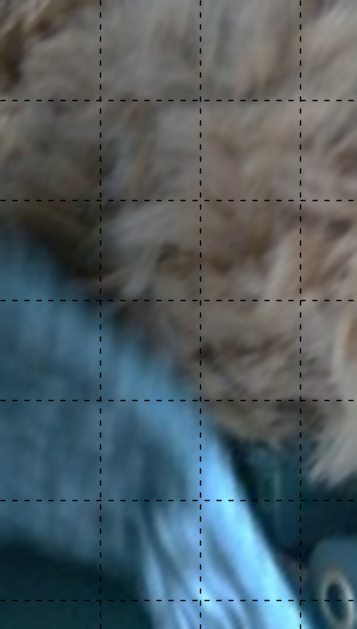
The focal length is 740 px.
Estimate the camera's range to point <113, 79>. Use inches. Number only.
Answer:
3
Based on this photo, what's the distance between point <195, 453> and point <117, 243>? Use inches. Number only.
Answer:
1
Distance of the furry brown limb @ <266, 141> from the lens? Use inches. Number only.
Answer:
3
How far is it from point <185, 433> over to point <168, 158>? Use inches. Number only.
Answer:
1
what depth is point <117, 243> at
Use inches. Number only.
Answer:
3
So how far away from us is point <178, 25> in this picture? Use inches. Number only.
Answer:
3
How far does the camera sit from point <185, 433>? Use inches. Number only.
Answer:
3
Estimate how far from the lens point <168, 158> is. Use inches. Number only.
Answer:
3
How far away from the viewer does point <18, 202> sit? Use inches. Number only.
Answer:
3
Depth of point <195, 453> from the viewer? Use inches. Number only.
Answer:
3
